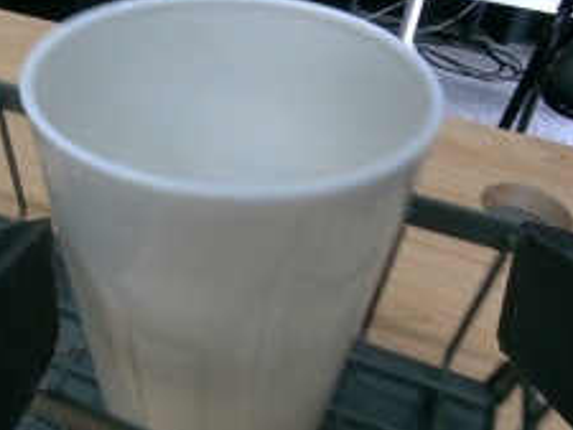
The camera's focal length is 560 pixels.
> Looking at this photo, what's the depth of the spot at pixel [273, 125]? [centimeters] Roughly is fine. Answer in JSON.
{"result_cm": 13}
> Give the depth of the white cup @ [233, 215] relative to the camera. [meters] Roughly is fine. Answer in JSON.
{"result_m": 0.07}
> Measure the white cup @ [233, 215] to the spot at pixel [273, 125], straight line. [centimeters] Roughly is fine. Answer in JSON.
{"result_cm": 6}
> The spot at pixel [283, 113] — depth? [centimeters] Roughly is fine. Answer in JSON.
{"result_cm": 13}
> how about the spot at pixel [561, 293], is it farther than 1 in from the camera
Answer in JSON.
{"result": true}
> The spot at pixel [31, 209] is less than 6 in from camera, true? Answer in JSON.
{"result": false}
